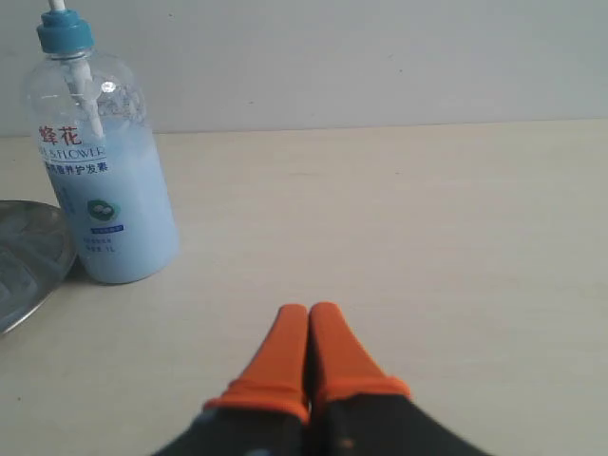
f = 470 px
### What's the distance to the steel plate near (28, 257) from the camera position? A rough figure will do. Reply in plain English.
The z-distance from the camera to the steel plate near (28, 257) is 45 centimetres.

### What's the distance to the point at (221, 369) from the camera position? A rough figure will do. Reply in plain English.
The z-distance from the camera to the point at (221, 369) is 34 centimetres.

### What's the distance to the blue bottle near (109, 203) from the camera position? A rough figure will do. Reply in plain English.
The z-distance from the camera to the blue bottle near (109, 203) is 37 centimetres.

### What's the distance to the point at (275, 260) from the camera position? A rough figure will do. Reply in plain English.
The z-distance from the camera to the point at (275, 260) is 44 centimetres.

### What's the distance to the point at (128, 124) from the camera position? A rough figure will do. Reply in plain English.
The z-distance from the camera to the point at (128, 124) is 34 centimetres.

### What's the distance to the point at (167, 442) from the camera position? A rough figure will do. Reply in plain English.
The z-distance from the camera to the point at (167, 442) is 29 centimetres.

